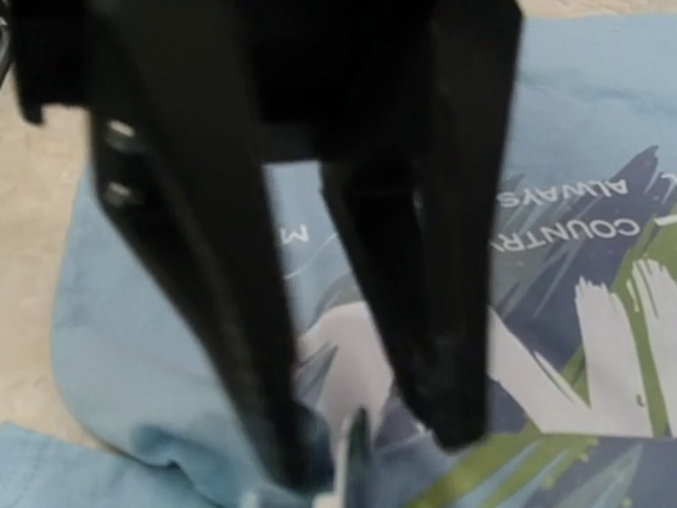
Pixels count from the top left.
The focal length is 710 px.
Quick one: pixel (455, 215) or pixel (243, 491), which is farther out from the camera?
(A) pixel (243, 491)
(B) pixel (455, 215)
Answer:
A
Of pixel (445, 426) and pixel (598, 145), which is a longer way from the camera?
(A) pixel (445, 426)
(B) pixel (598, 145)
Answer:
B
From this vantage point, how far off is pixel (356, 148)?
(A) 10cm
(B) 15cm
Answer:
B
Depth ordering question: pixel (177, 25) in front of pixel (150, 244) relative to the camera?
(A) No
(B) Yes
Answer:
B
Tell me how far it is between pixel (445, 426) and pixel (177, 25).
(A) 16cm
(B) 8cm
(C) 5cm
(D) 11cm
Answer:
B
